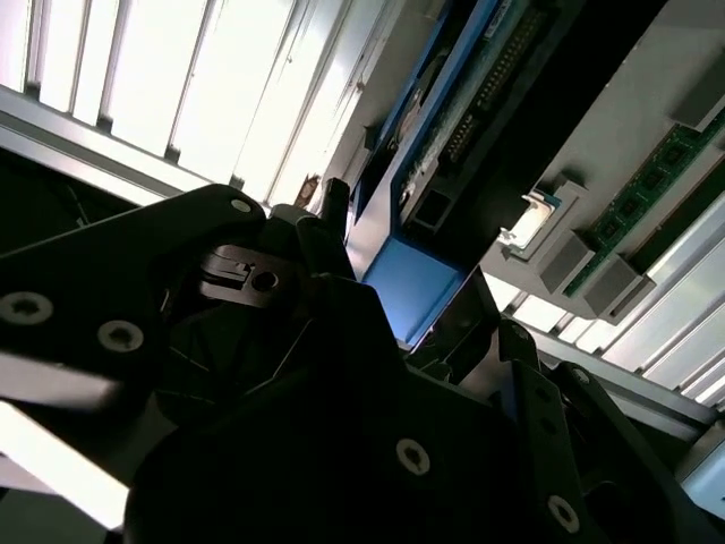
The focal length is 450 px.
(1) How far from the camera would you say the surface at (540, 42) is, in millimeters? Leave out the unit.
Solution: 89
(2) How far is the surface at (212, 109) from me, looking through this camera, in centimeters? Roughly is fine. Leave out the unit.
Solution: 25
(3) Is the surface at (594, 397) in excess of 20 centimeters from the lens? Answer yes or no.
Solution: no
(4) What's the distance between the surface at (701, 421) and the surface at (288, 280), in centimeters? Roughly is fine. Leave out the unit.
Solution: 40
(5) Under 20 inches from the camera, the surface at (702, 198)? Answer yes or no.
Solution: yes
